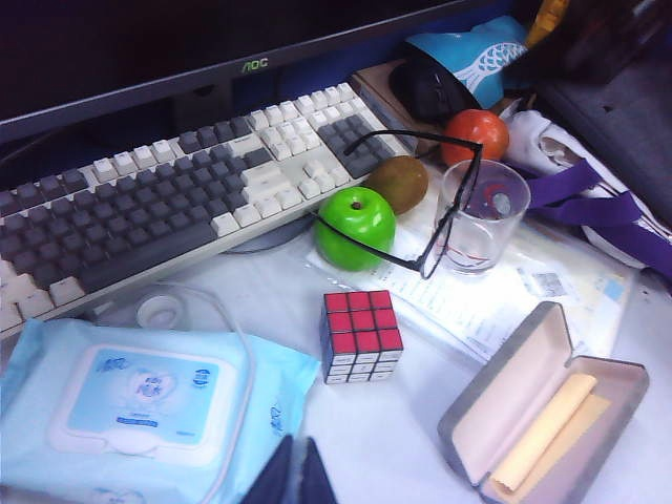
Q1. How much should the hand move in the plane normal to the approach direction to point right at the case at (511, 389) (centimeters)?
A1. Move 15.0 centimeters right and 22.1 centimeters down.

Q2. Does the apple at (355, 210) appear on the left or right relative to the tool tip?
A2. The apple at (355, 210)? right.

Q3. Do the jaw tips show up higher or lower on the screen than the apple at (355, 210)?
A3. The jaw tips are lower in the photo.

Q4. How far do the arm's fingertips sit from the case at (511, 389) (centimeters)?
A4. About 35.9 centimeters from the case at (511, 389).

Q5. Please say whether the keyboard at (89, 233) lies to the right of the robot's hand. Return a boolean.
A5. false

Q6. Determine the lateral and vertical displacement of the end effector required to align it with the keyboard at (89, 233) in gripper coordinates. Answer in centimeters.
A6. You'd move 21.5 centimeters left and 10.7 centimeters down.

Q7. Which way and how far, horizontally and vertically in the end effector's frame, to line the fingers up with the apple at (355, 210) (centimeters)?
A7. Shift 1.5 centimeters right and 10.0 centimeters down.

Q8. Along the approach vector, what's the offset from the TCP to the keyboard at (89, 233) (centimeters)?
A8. 30.5 centimeters forward.

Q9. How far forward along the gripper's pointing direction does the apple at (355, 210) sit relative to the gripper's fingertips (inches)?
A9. Roughly 13.4 inches ahead of the tips.

